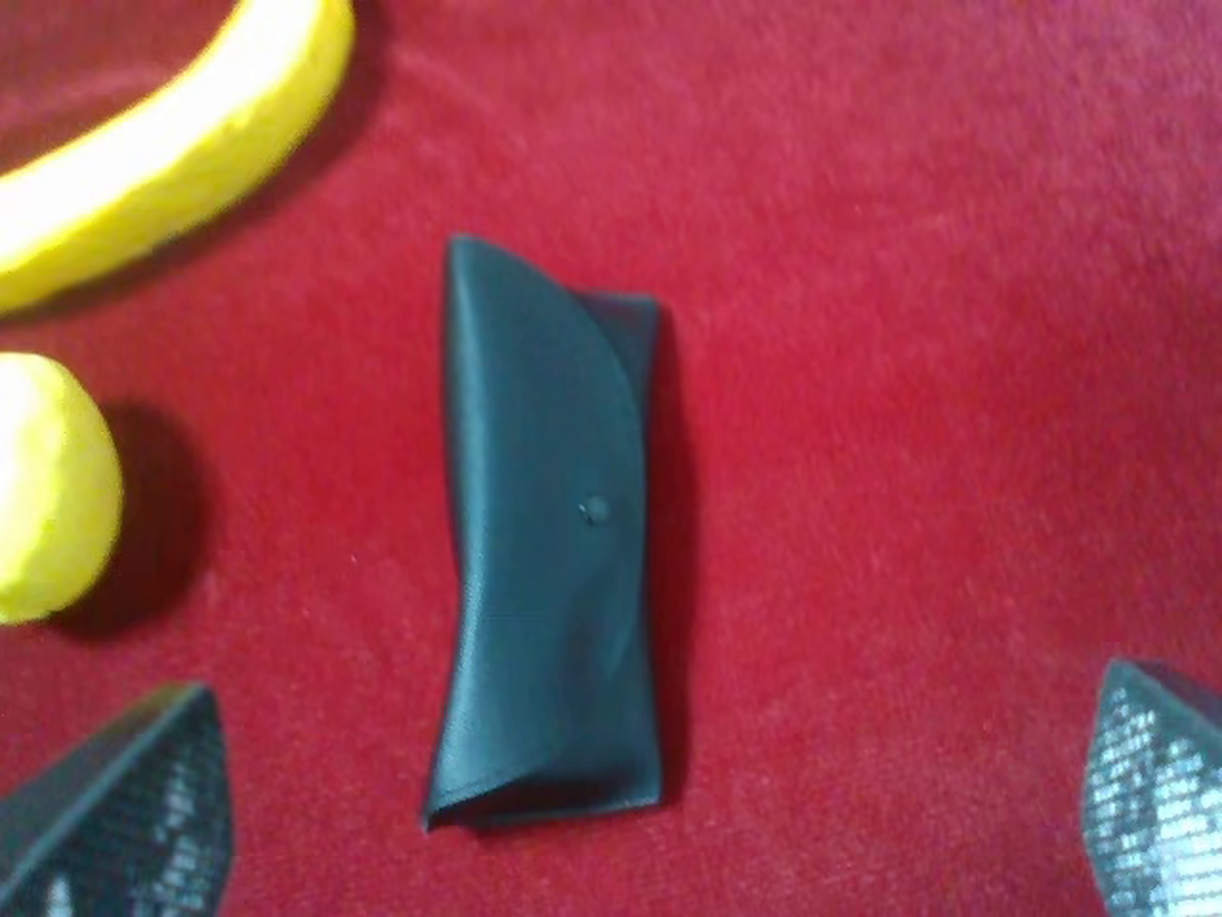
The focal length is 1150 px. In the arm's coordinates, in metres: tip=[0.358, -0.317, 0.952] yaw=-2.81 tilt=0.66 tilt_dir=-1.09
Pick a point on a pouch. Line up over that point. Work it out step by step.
Pouch: pixel (556, 545)
Going straight down, the gripper lands at: (712, 768)
Offset right in the picture: about -0.042 m
Offset up in the picture: about 0.063 m
Picture right, in the arm's axes = (cos(yaw), sin(yaw)) = (cos(-2.81), sin(-2.81)) = (-0.946, -0.326)
Picture up, in the arm's axes = (-sin(yaw), cos(yaw)) = (0.326, -0.946)
Move = offset right * picture right + offset up * picture up = -0.042 * (-0.946, -0.326) + 0.063 * (0.326, -0.946) = (0.060, -0.046) m
Goal = tip + move = (0.358, -0.317) + (0.060, -0.046) = (0.418, -0.363) m
Distance to move = sqrt(0.060^2 + (-0.046)^2) = 0.076 m
Lined up already (within 0.02 m)? 0.076 >= 0.02, so no
